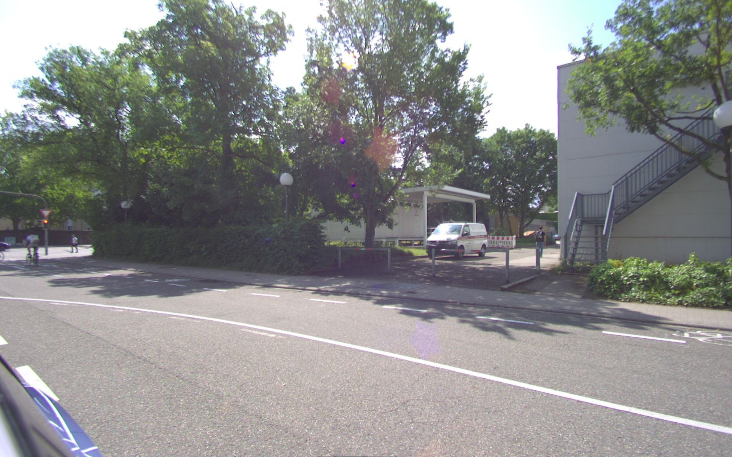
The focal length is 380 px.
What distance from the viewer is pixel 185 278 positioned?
14.4 meters

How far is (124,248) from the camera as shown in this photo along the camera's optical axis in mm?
24334

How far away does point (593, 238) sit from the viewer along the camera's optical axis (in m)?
14.5

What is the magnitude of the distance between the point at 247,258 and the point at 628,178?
1440 cm

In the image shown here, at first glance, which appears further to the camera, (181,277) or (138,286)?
(181,277)

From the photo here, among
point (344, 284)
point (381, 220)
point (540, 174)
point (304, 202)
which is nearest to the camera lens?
point (344, 284)

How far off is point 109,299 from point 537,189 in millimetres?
41583

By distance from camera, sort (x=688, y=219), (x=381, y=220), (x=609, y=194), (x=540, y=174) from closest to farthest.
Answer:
(x=688, y=219) < (x=609, y=194) < (x=381, y=220) < (x=540, y=174)

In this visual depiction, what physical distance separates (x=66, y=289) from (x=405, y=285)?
1013 cm

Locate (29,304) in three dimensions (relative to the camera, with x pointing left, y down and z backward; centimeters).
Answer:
(750, 171, -863)

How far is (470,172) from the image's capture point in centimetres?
4221

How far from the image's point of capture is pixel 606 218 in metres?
14.2

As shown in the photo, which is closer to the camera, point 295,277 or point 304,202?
point 295,277

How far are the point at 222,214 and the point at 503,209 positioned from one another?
130 ft

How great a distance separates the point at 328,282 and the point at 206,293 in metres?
3.64

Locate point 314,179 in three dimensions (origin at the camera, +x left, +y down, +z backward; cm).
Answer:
(214, -217, -1777)

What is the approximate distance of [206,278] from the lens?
13.9m

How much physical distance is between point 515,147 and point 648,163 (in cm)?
3130

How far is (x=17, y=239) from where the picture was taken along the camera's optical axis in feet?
187

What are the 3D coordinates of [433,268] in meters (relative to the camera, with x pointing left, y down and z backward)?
(-2.95, 1.62, -15.31)

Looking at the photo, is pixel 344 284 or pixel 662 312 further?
pixel 344 284

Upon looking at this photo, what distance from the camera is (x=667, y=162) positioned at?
13045 millimetres

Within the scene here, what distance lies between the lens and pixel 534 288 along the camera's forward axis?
1006cm
